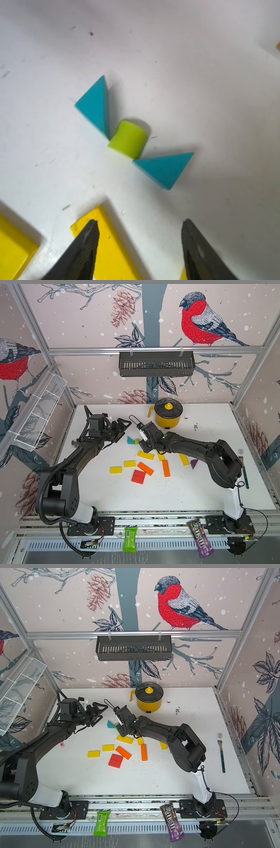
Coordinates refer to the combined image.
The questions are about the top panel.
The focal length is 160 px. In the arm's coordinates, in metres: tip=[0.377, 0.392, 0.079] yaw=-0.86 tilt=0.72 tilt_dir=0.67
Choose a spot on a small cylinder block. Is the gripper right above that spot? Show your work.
Small cylinder block: pixel (128, 139)
Where the gripper would land: (138, 211)
Gap right in the image ≈ -0.010 m
Gap up in the image ≈ 0.063 m
Image right, in the arm's axes = (cos(yaw), sin(yaw)) = (cos(-0.86), sin(-0.86)) = (0.652, -0.758)
Image up, in the arm's axes = (-sin(yaw), cos(yaw)) = (0.758, 0.652)
Move = gap right × image right + gap up × image up = -0.010 × (0.652, -0.758) + 0.063 × (0.758, 0.652) = (0.041, 0.049) m
Target = tip + move = (0.377, 0.392) + (0.041, 0.049) = (0.418, 0.441) m
Distance to move = √(0.041² + 0.049²) = 0.064 m
Lined up (within 0.02 m)? 0.064 ≥ 0.02, so no
